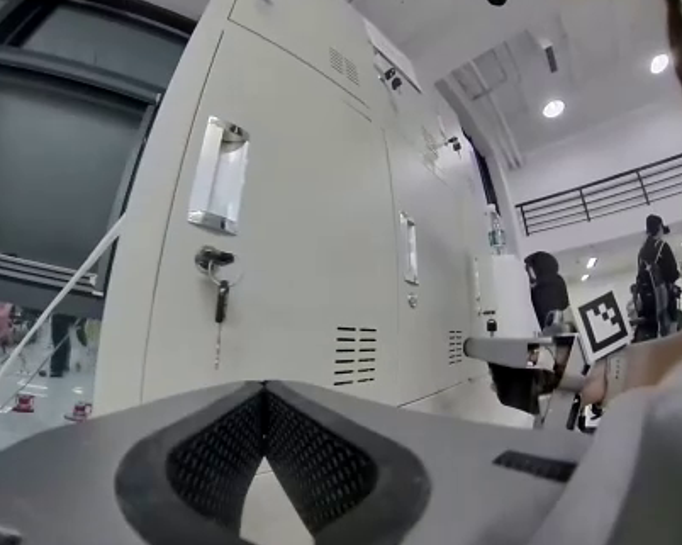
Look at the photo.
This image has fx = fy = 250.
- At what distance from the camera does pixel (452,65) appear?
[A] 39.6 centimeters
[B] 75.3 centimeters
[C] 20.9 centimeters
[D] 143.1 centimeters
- D
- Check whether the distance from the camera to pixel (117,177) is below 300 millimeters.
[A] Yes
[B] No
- B
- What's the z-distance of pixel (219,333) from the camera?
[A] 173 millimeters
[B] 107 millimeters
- A
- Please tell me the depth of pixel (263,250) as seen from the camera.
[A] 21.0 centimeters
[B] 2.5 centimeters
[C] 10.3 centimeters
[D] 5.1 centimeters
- A
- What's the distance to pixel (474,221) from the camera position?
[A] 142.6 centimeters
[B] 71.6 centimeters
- B
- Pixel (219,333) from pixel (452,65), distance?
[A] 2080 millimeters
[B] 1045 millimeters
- A
